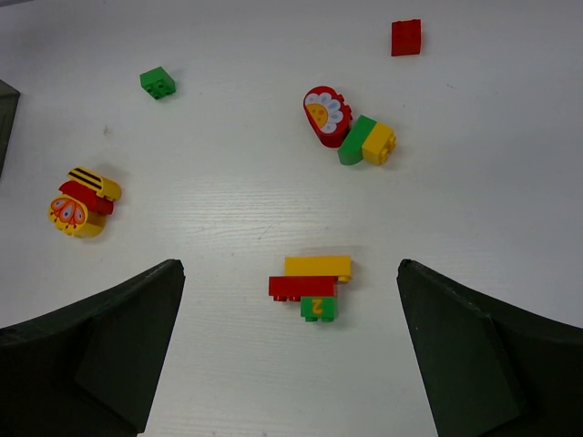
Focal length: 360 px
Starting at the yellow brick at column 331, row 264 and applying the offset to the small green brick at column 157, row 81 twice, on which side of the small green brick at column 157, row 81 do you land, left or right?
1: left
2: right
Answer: 1: left
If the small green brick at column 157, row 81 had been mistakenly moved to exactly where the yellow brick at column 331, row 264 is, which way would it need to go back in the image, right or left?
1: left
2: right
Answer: 1: left
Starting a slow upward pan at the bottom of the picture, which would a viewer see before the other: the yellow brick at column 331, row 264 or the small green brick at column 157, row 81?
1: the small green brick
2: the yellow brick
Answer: 2: the yellow brick
